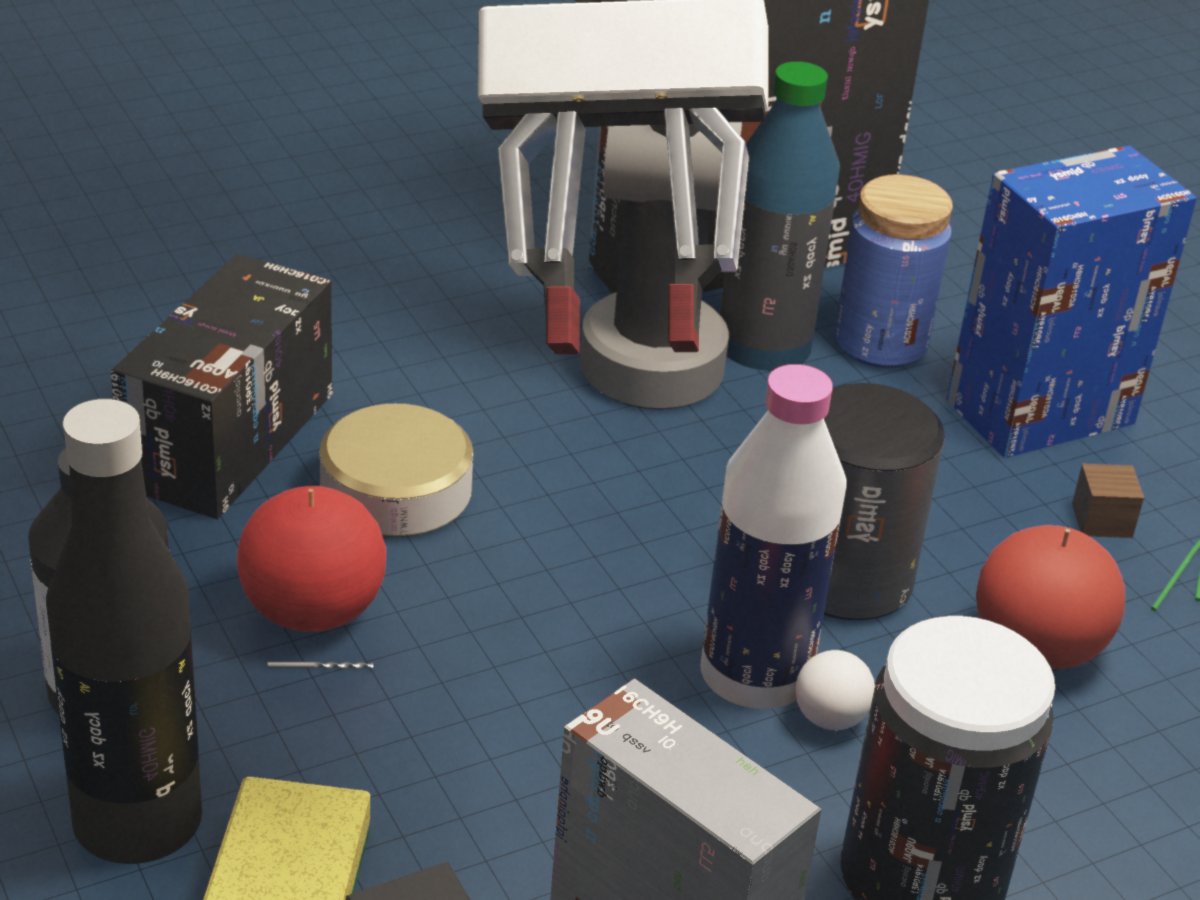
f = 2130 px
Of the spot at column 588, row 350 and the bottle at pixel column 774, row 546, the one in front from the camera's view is the bottle at pixel column 774, row 546.
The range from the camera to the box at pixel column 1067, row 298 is 121.1 cm.
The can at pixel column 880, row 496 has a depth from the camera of 108.9 cm.
